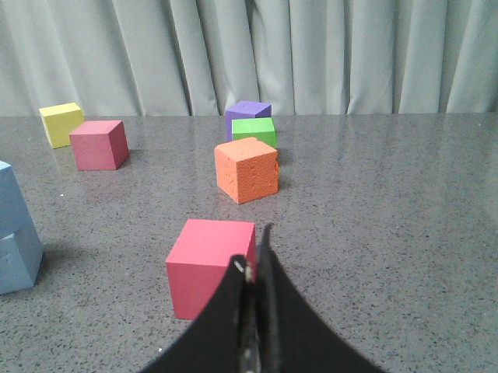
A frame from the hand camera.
If the red cube at [99, 144] is nudged a bit to the left in the camera view, does the horizontal gap between it and the purple cube at [244, 109] shrink? no
If the camera had to dodge the light blue block at [21, 249], which way should it dodge, left or right? right
Reading the image from its top edge downward, does the purple cube at [244, 109] come before the light blue block at [21, 249]? yes
Pick the item nearer the photo's left edge: the purple cube at [244, 109] or the red cube at [99, 144]? the red cube
To make 'the red cube at [99, 144] is ___ the camera than the light blue block at [21, 249]' false, which would you put in the blank, farther from or closer to? closer to
In a depth map where nearer surfaces are rendered brighter, which of the red cube at [99, 144] or the light blue block at [21, 249] would appear darker? the red cube
